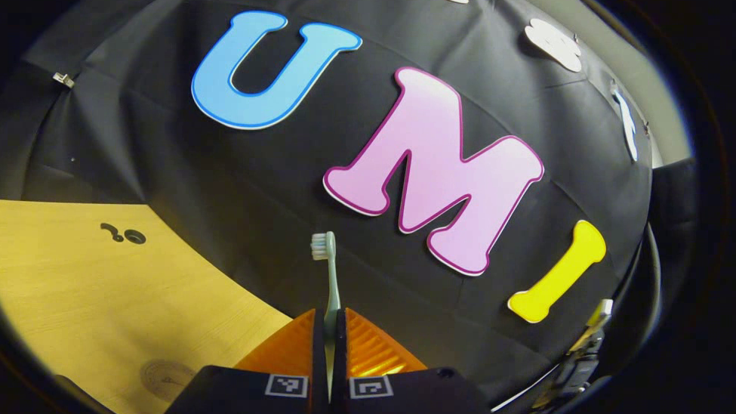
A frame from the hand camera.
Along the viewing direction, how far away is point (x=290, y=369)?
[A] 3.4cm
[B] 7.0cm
B
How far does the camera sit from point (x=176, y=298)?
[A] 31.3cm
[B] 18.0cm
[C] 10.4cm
A
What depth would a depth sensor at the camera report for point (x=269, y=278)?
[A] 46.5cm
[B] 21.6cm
A
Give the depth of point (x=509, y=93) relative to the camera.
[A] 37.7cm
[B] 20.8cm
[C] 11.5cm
A
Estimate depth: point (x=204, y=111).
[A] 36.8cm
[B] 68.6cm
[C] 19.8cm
A
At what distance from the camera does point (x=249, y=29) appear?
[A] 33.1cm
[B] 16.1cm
A
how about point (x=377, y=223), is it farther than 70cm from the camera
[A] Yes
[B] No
B
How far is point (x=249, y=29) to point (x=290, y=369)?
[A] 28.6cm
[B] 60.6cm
B
